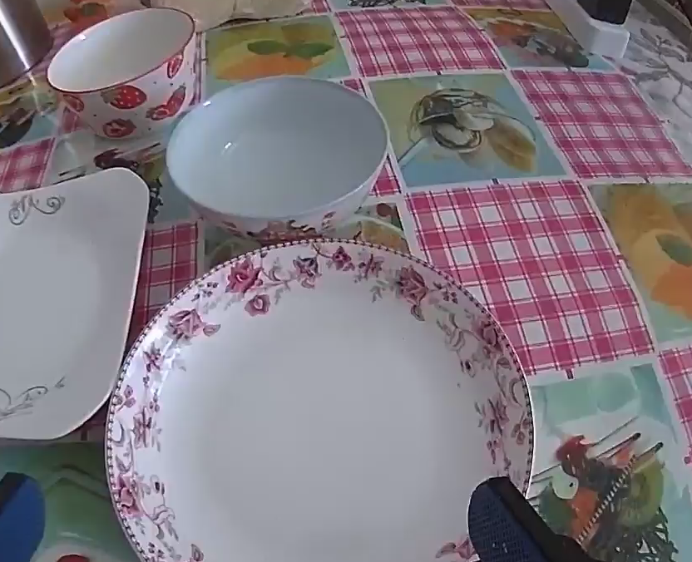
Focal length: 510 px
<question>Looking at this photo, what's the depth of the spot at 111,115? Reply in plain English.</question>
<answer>Approximately 30.9 centimetres.</answer>
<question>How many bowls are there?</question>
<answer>Two bowls.</answer>
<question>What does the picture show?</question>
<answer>Plates and bowls sit on a table covered with a colorful checked and fruit-patterned cloth, with gripper tips at the bottom edge.</answer>
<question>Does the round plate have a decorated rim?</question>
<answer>Yes, its rim is decorated with pink flowers.</answer>
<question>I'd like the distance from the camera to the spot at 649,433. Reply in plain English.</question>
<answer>22.2 centimetres, roughly.</answer>
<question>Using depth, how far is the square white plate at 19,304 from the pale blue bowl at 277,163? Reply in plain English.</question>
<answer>Approximately 17.4 centimetres.</answer>
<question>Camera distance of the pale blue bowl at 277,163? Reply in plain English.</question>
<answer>The depth is 28.3 centimetres.</answer>
